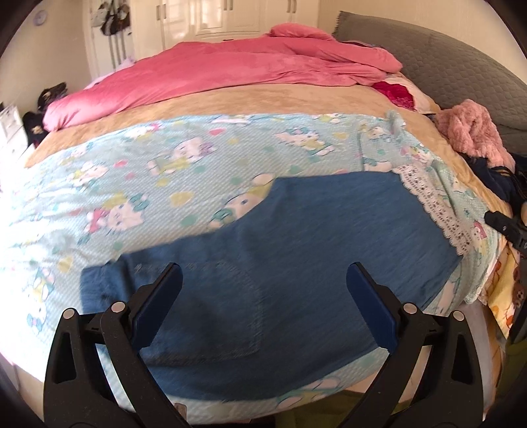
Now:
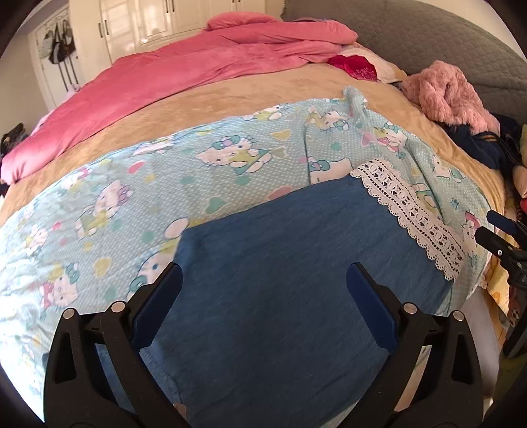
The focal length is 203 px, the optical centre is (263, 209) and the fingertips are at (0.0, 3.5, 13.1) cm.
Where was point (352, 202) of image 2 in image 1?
[393, 187]
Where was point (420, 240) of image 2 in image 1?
[438, 223]
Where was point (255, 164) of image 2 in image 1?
[322, 151]
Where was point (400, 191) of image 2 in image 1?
[426, 188]
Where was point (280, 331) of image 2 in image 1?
[350, 256]
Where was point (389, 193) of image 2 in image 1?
[418, 188]
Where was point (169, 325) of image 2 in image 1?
[261, 241]
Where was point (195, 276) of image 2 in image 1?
[287, 209]
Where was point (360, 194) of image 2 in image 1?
[398, 183]
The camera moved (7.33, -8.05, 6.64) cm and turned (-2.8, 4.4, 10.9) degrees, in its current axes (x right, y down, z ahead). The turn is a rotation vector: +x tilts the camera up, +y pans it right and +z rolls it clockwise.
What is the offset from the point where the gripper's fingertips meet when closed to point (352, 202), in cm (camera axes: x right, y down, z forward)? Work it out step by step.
Match in image 1: (393, 187)
Lens distortion: too large to triangulate
Estimated depth ≈ 23.6 cm
Right of the camera ≈ 11.1 cm
Down from the camera ≈ -0.9 cm
From the fingertips = (right, down, depth) - fingertips = (11.1, -0.9, 23.6) - (0.0, 3.5, 13.1) = (11.1, -4.4, 10.5) cm
Between the fingers? no
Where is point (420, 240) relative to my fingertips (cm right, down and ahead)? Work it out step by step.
Match in image 1: (438, 223)
Lens distortion: too large to triangulate
Estimated depth ≈ 19.4 cm
Right of the camera ≈ 19.4 cm
Down from the camera ≈ 3.8 cm
From the fingertips = (right, down, depth) - fingertips = (19.4, 3.8, 19.4) - (0.0, 3.5, 13.1) = (19.4, 0.3, 6.3) cm
Between the fingers? no
